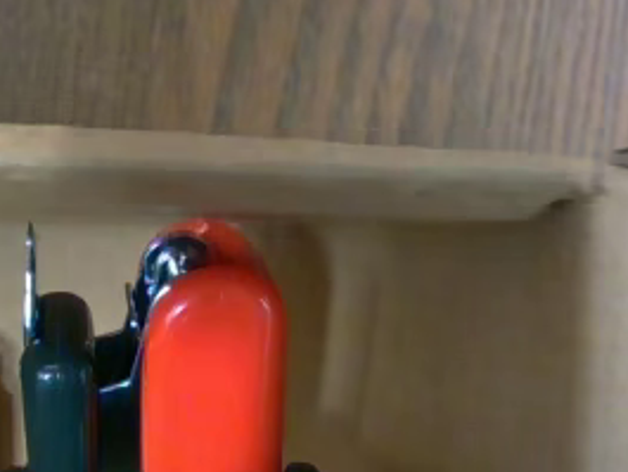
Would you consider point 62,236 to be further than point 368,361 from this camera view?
No

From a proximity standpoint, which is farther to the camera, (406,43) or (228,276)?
(406,43)

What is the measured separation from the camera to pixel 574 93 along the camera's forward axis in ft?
0.722

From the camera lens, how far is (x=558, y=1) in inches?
8.52

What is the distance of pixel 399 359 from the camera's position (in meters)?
0.189

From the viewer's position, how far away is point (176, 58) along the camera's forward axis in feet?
0.529

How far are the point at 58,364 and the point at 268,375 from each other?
0.022 meters

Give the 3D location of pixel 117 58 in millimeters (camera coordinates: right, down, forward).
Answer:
(-40, -37, 154)

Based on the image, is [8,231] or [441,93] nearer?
[8,231]

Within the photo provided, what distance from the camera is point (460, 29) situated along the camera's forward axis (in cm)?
20.0

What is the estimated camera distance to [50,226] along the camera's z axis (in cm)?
14.5

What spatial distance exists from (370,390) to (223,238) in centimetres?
11.2

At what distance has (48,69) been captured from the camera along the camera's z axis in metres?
0.147

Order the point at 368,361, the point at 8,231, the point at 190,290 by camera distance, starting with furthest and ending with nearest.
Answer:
the point at 368,361, the point at 8,231, the point at 190,290

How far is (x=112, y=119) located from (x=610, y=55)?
0.459ft

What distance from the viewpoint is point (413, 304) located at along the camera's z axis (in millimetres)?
190

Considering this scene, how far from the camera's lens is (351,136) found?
0.605ft

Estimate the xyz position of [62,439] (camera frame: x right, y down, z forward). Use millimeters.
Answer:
(-26, 21, 76)

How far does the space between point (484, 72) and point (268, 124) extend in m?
0.062

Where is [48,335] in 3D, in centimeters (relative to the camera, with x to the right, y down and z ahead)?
(-2.9, 1.1, 8.1)

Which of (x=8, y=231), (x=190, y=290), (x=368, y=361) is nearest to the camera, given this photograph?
(x=190, y=290)

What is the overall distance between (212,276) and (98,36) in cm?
9.6

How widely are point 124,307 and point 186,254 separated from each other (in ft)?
0.255
